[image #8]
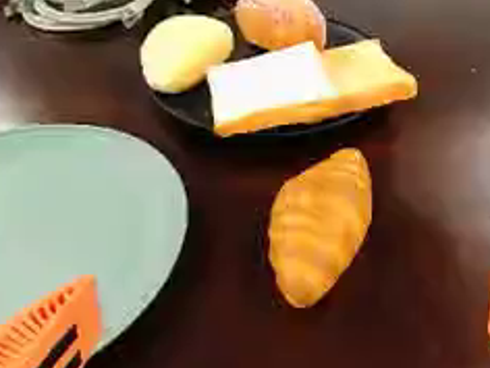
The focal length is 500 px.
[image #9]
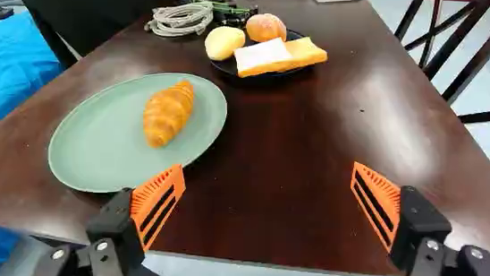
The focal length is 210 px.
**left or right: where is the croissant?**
Left.

